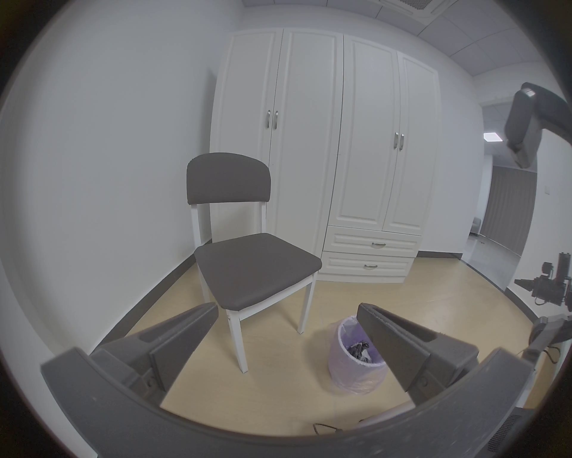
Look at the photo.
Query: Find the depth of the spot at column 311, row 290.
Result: 60.1 centimetres
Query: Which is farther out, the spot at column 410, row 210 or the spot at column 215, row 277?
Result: the spot at column 410, row 210
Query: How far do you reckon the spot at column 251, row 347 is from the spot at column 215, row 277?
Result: 44.6 centimetres
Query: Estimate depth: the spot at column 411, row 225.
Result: 93.4 centimetres
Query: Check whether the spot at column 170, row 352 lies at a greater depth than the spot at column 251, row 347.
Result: no
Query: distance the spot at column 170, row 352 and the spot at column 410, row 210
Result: 128.3 centimetres
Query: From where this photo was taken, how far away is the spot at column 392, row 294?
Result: 98.4 centimetres
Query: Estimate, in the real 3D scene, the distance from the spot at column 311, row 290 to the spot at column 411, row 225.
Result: 92.0 centimetres
